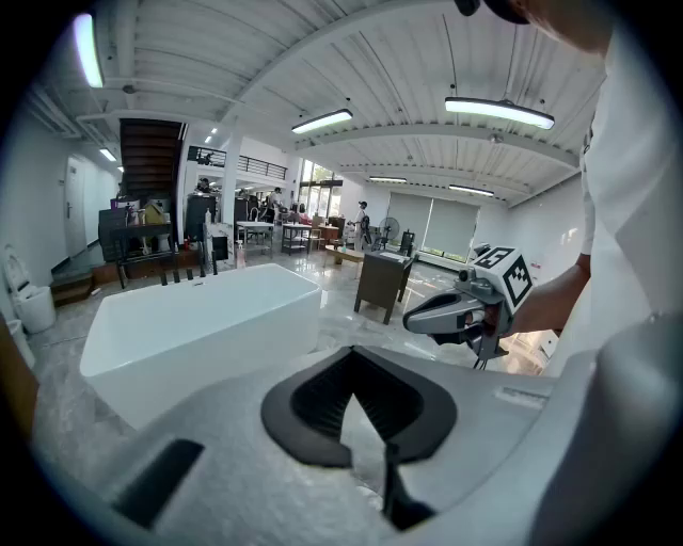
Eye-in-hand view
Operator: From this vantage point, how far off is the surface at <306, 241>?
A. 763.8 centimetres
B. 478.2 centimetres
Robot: B.
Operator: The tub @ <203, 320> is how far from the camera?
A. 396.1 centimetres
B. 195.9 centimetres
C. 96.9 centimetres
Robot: C.
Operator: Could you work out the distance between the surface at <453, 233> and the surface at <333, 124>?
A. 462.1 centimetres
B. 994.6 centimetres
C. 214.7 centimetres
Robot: A.
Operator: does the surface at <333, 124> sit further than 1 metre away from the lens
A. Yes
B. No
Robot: A.
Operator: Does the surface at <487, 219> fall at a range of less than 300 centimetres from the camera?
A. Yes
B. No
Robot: B.
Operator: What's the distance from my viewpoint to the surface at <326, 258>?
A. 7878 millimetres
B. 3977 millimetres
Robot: B.
